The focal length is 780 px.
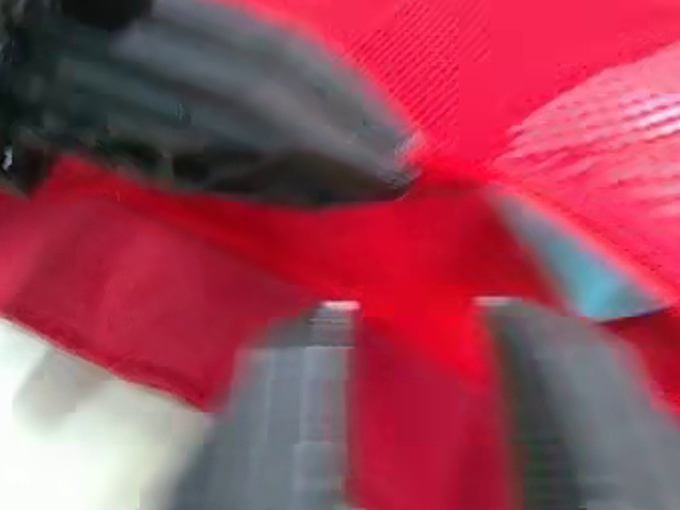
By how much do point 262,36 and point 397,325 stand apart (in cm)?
6.1

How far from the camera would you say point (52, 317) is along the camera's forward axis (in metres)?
0.171

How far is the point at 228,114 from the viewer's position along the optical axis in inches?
5.04

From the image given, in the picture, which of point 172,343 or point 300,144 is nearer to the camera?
point 300,144

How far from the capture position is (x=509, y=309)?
0.293 feet

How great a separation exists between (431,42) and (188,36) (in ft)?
0.303

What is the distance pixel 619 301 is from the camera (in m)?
0.142

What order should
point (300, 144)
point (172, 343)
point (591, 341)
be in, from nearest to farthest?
point (591, 341), point (300, 144), point (172, 343)

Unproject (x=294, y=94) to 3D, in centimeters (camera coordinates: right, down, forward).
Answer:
(-0.8, -2.7, 13.2)

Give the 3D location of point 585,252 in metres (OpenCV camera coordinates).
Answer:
(0.045, -0.001, 0.142)

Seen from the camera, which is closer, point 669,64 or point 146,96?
point 146,96

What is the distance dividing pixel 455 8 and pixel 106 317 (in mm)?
125

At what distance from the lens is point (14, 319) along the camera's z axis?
173 mm

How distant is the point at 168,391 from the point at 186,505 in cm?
10.0

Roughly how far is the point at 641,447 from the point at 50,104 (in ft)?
0.360

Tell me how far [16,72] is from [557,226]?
3.89 inches

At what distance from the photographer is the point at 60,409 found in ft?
0.533

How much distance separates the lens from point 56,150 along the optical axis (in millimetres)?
147

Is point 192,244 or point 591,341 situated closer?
point 591,341

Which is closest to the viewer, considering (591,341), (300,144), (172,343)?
(591,341)

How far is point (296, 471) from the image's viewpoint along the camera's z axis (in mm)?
64

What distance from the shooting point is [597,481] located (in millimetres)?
62

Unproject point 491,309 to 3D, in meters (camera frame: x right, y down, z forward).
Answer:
(0.018, 0.006, 0.091)
